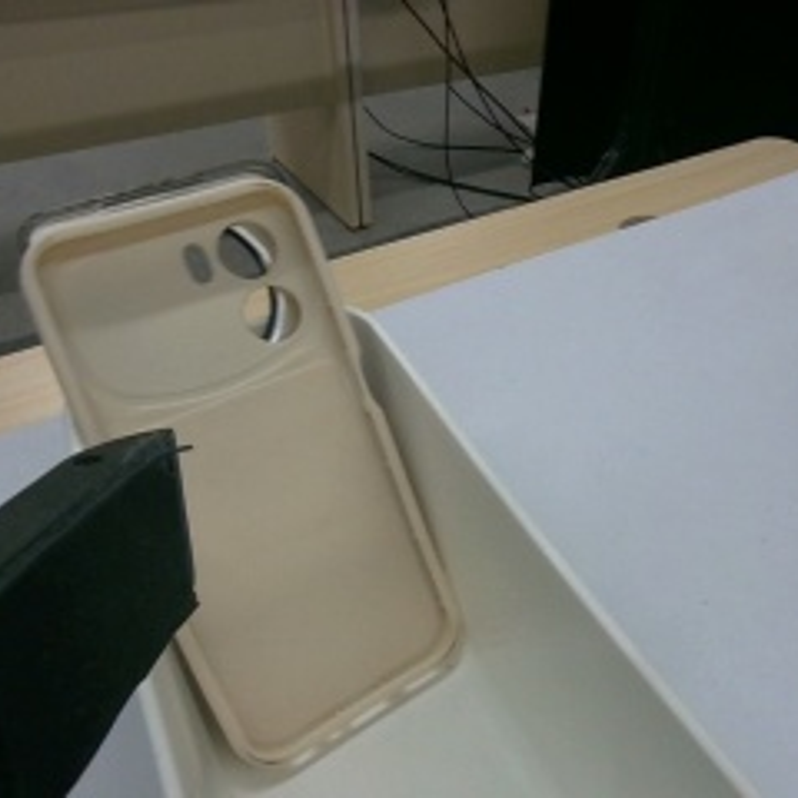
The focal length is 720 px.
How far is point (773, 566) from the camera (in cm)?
28.4
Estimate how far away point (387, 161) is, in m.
2.167
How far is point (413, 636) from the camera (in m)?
0.243
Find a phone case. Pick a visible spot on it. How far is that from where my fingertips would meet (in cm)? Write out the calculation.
Where the fingertips would meet: at (547, 441), depth ≈ 11.2 cm
Phone case: at (174, 274), depth ≈ 21.3 cm
Forward = object depth - fingertip depth = 21.3 - 11.2 = 10.1 cm
Right of the fingertips ≈ -10.1 cm
Down from the fingertips ≈ -4.4 cm
Straight-line distance = √(forward² + right² + down²) = √(10.1² + (-10.1)² + (-4.4)²) = 14.9 cm
